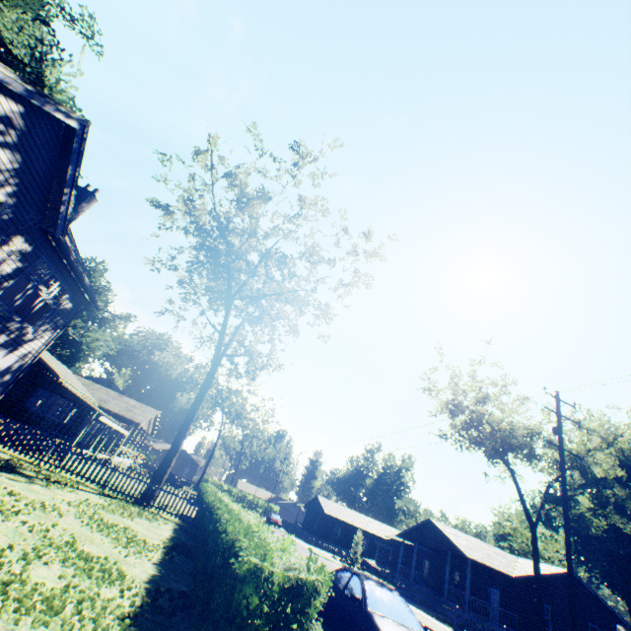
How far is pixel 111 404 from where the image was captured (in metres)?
32.1

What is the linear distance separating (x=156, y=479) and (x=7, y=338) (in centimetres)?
1090

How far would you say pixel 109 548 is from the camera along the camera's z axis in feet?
27.0

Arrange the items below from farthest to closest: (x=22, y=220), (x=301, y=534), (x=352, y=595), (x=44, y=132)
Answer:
(x=301, y=534)
(x=22, y=220)
(x=44, y=132)
(x=352, y=595)

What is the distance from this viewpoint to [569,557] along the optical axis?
42.0 feet

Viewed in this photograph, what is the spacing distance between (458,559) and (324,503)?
25101 mm

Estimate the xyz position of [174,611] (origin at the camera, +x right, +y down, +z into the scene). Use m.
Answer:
(-2.73, 5.72, 6.09)

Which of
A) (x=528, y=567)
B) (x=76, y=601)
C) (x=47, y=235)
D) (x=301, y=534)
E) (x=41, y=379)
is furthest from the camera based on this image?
(x=301, y=534)

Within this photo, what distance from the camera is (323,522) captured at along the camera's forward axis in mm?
49500

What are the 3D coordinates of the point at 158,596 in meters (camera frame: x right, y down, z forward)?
(-3.28, 5.87, 6.58)

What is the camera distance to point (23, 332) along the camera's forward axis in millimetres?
11430

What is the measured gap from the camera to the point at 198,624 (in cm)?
490

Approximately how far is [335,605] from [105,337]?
62.9 metres

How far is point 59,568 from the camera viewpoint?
600 cm

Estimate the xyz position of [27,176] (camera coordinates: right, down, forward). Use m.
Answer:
(-8.05, -3.87, 8.80)

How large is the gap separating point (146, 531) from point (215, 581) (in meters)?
8.97

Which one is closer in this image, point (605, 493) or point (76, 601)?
point (76, 601)

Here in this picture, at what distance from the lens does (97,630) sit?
4.52 m

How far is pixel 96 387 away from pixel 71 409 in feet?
21.2

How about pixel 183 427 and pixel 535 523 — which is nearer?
pixel 183 427

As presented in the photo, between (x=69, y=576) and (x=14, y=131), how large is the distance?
33.3 ft

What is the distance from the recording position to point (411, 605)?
73.6 feet

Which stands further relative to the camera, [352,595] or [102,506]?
[102,506]
